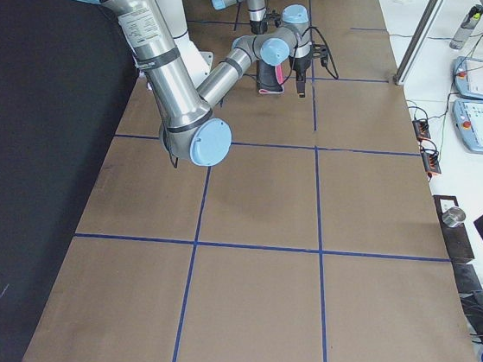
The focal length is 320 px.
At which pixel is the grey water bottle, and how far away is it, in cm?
(471, 20), 165.4 cm
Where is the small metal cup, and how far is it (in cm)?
(451, 217), 108.3 cm
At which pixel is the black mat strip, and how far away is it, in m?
(460, 248), 1.052 m
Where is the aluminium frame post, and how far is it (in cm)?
(429, 28), 118.6 cm
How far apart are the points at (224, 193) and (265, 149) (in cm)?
24.0
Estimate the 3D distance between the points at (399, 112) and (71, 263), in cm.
133.5
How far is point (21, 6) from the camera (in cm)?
82.0
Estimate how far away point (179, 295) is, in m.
0.94
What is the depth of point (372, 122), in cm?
131.6
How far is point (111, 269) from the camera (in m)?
0.98
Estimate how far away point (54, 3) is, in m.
0.95
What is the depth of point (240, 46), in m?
1.00
